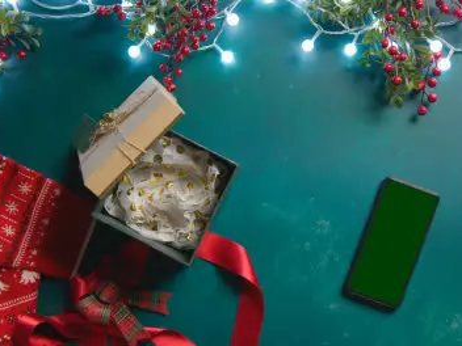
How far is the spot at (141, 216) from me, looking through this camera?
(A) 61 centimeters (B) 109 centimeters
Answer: (B)
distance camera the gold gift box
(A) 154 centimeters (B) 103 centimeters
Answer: (B)
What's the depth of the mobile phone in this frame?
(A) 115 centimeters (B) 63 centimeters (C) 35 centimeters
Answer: (A)
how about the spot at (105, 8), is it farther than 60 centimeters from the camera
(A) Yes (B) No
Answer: (A)
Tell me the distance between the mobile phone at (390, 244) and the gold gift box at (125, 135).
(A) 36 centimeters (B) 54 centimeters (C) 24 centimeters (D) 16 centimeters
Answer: (A)
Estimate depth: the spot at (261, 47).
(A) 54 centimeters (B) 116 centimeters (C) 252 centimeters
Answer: (B)
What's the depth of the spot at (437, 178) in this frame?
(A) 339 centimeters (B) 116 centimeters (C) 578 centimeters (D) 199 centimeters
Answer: (B)
